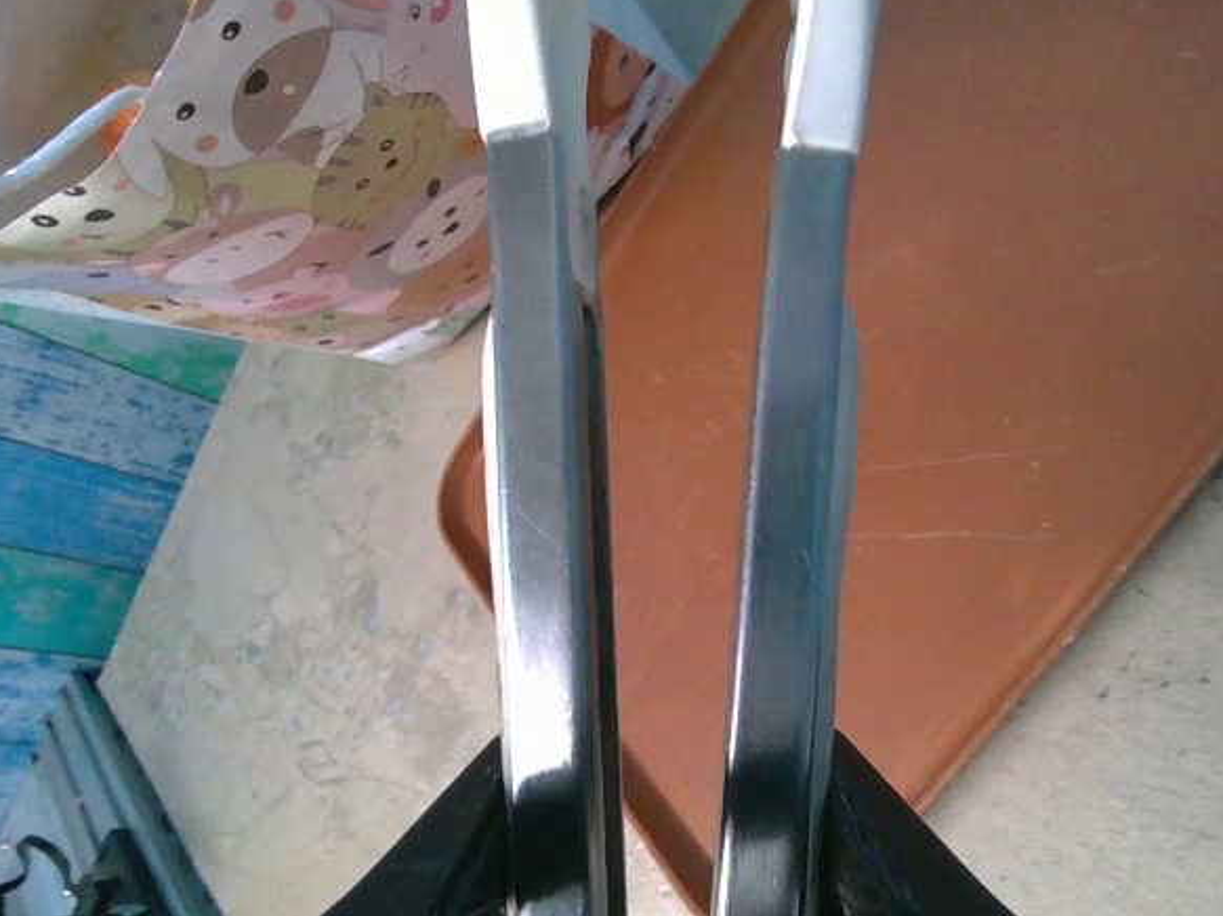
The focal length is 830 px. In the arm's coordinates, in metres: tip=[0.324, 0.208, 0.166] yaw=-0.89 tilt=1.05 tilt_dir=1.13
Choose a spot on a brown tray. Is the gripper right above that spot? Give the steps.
Brown tray: at (1087, 276)
Going straight down, the gripper lands at: (668, 771)
Error right in the image ≈ 0.040 m
Error up in the image ≈ 0.146 m
Image right, in the arm's axes = (cos(yaw), sin(yaw)) = (cos(-0.89), sin(-0.89)) = (0.629, -0.777)
Image up, in the arm's axes = (-sin(yaw), cos(yaw)) = (0.777, 0.629)
Move = error right * image right + error up * image up = 0.040 * (0.629, -0.777) + 0.146 * (0.777, 0.629) = (0.139, 0.061) m
Goal = tip + move = (0.324, 0.208) + (0.139, 0.061) = (0.463, 0.269) m
Length of the move = sqrt(0.139^2 + 0.061^2) = 0.152 m
Lined up (within 0.02 m)? 0.152 >= 0.02, so no
